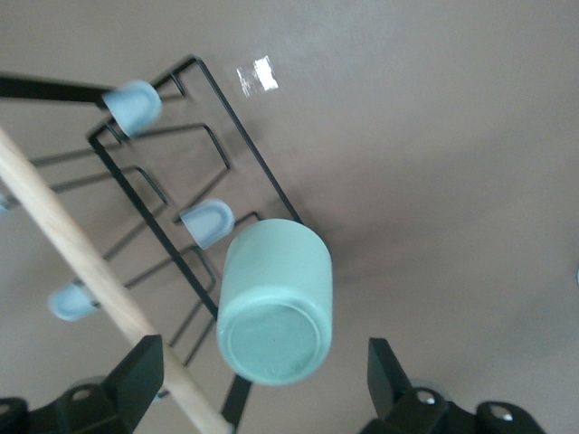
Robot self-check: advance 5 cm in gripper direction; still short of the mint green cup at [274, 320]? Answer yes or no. no
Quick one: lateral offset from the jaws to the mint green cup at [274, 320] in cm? 0.2 cm right
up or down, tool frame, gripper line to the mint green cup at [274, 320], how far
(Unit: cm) 0.4 cm up
